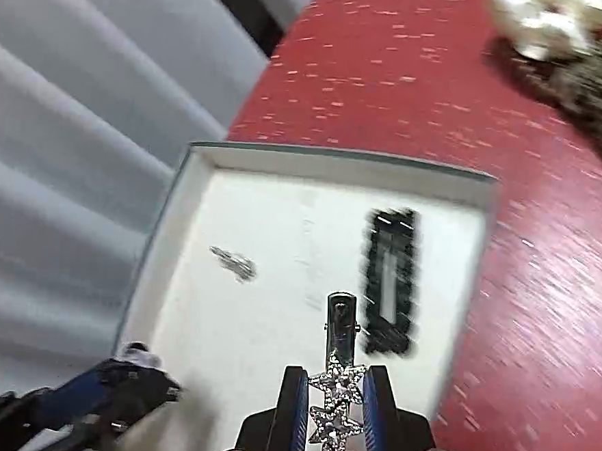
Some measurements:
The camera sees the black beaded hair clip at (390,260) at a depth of 22.0 cm.
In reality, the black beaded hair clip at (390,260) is 2.5 cm wide.
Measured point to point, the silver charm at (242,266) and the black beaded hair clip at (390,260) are 9.7 cm apart.
